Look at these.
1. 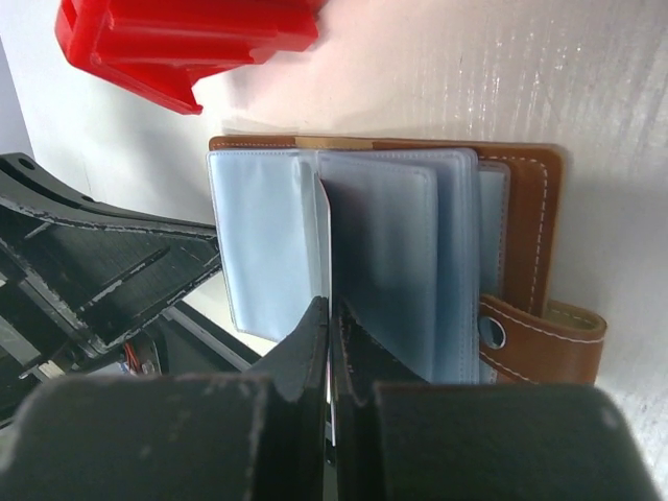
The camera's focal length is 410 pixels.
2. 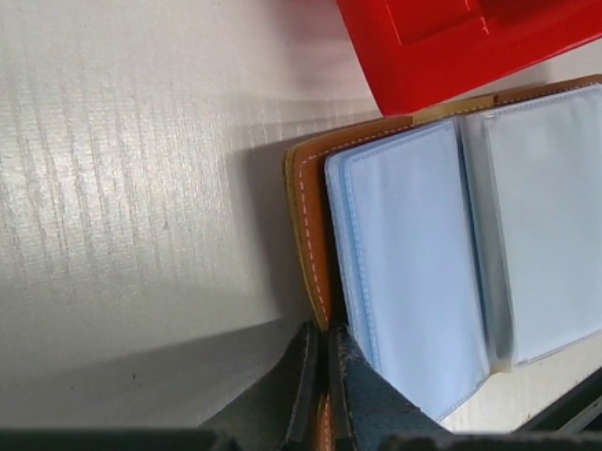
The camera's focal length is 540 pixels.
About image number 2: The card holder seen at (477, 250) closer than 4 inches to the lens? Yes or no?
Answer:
no
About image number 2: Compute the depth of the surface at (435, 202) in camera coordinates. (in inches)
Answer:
6.1 inches
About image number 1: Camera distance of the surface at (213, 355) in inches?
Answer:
11.7 inches
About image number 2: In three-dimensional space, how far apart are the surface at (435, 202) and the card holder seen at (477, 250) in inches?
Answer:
1.0 inches
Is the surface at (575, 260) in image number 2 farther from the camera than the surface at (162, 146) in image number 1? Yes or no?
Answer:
no
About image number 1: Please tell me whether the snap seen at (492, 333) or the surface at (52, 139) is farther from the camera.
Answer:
the surface at (52, 139)
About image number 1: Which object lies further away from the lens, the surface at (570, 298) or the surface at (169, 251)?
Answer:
the surface at (169, 251)
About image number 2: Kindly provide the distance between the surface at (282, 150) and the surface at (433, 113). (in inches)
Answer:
2.0 inches
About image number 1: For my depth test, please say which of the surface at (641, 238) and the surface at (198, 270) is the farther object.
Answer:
the surface at (198, 270)
